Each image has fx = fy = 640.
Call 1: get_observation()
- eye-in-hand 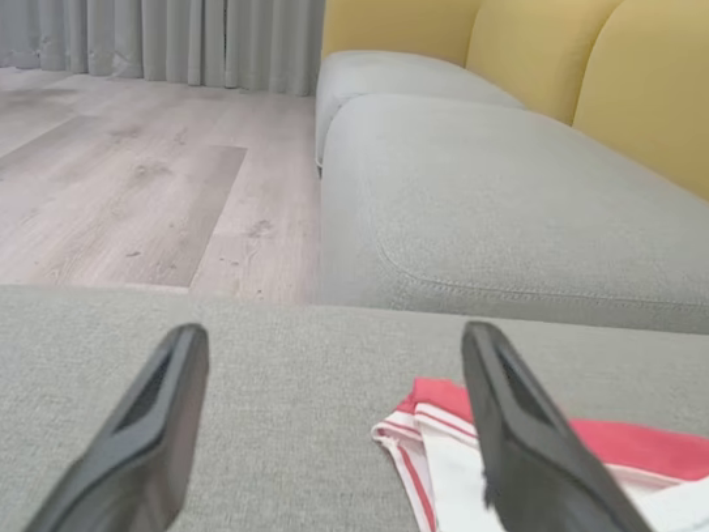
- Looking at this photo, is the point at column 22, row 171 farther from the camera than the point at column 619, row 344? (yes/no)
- Yes
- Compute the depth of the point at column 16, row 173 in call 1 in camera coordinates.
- Around 181 cm
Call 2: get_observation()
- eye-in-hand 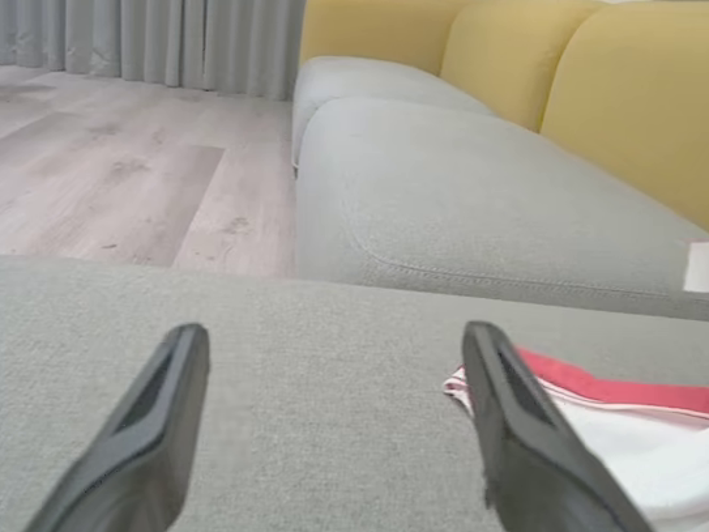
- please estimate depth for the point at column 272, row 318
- Around 41 cm
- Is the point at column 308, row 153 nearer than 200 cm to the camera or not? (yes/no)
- Yes
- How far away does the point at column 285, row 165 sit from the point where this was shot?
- Around 230 cm
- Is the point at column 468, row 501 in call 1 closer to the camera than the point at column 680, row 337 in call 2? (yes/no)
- Yes
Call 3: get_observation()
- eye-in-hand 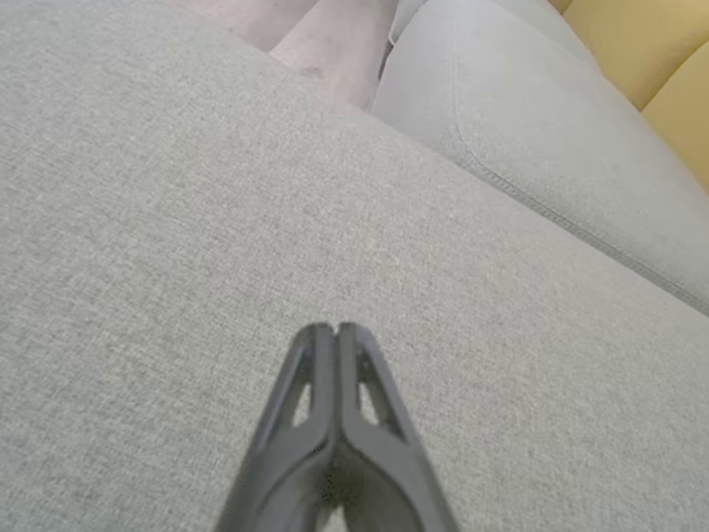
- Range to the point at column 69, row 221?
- Around 21 cm
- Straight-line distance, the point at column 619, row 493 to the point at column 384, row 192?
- Around 18 cm
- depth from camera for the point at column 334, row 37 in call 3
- Around 195 cm
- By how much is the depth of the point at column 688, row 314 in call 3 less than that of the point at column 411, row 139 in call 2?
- 66 cm
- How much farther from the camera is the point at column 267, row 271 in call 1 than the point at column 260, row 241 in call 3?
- 113 cm
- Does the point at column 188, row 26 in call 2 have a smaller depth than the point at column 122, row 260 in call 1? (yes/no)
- No
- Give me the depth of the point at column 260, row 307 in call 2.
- Around 42 cm
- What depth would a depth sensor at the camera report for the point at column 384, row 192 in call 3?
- Around 34 cm
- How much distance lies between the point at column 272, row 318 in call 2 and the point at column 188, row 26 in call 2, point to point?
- Around 346 cm
